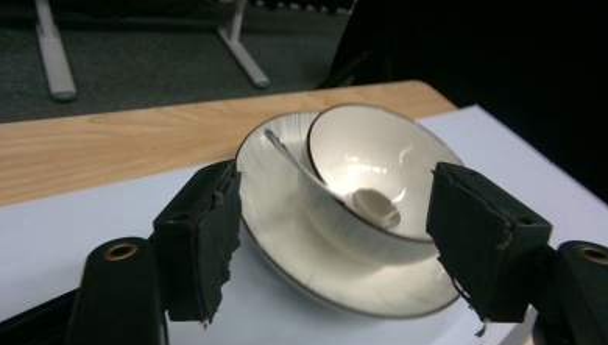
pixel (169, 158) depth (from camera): 276 mm.
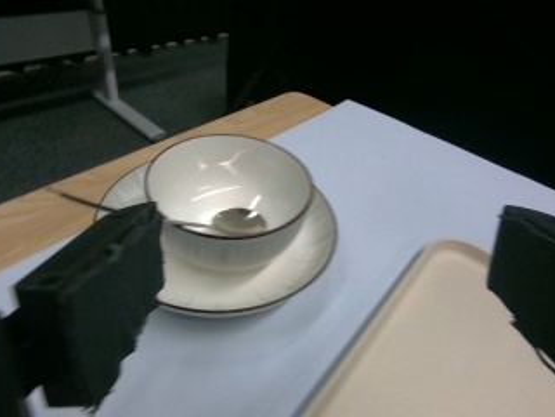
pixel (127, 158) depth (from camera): 421 mm.
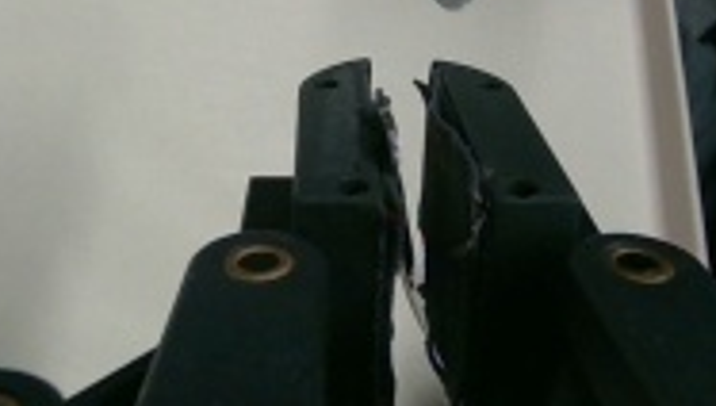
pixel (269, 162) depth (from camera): 227 mm.
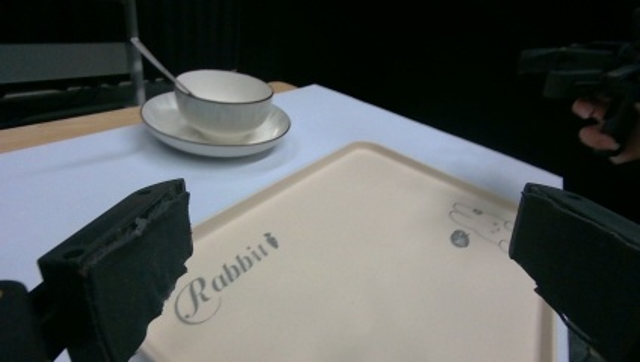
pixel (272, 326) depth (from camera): 213 mm.
